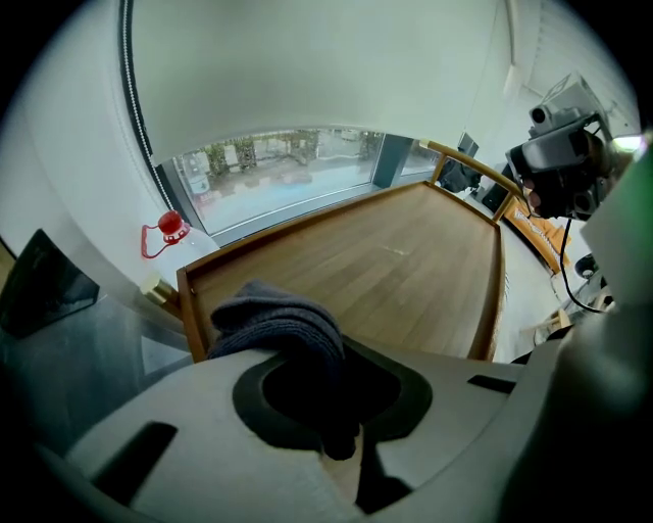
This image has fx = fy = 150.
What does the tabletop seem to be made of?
Wood
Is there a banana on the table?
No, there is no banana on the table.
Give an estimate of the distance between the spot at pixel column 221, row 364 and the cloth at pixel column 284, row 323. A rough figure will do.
around 4 cm
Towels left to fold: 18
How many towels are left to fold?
18 towels
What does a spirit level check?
Whether a surface is level or plumb
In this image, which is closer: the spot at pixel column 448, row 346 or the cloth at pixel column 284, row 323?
the cloth at pixel column 284, row 323
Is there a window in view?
Yes, there is a window behind the table.
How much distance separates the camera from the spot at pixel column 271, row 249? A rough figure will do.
around 19 cm
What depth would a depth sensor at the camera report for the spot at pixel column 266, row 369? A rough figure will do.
around 6 cm
